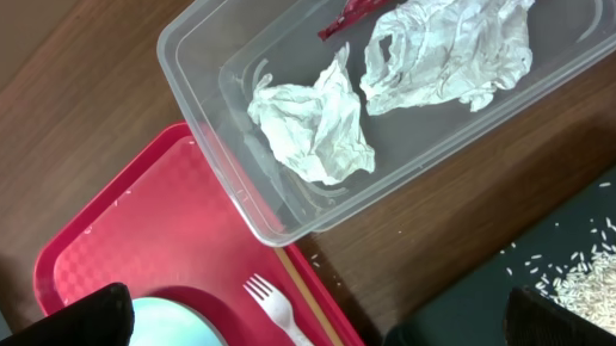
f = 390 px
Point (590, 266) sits eleven inches from the camera.
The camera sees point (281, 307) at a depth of fourteen inches.
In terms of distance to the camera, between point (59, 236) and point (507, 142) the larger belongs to point (59, 236).
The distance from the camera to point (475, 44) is eleven inches.
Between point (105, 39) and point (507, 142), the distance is seventeen inches.
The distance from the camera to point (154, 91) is sixteen inches.
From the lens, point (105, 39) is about seventeen inches away.
